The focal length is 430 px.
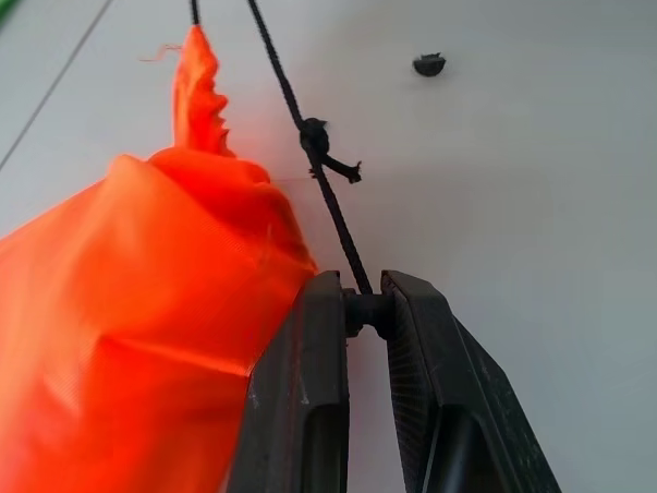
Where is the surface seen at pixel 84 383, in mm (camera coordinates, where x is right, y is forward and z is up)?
(-49, 84, -28)

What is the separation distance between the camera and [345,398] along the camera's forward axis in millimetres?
61

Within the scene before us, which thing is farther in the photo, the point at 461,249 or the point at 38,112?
the point at 38,112

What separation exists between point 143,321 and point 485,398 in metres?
0.064

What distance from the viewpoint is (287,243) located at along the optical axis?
0.110 m

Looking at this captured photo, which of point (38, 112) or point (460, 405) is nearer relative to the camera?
point (460, 405)

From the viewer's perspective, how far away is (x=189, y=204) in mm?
98

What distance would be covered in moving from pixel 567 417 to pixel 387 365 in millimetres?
39

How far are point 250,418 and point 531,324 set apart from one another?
7.0 cm

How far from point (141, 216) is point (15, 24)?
0.969 feet

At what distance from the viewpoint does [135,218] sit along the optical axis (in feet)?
0.317

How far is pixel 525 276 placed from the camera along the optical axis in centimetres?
10.5

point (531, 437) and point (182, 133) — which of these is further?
point (182, 133)

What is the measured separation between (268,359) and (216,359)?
23mm

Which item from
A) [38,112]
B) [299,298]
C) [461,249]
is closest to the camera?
[299,298]

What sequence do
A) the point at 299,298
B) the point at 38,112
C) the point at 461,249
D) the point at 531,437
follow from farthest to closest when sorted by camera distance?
the point at 38,112 → the point at 461,249 → the point at 299,298 → the point at 531,437

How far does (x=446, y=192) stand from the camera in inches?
4.79

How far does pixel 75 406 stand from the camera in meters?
0.085

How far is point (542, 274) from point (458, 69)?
73mm

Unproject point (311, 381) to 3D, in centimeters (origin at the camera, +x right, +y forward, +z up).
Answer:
(-0.3, 6.2, -2.0)

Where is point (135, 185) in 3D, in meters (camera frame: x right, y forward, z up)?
(-0.045, 0.100, 0.014)

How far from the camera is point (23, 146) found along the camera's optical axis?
22.3cm

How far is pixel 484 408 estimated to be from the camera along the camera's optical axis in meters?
0.060
